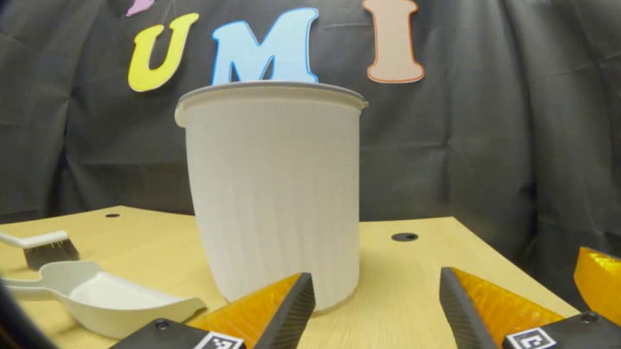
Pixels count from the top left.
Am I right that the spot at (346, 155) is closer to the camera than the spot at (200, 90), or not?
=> Nope
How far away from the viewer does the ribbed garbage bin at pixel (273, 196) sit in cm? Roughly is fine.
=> 27cm
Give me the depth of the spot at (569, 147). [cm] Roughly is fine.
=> 46cm
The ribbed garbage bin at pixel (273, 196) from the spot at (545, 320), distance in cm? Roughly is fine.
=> 25cm
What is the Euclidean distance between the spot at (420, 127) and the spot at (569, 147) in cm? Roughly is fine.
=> 46cm
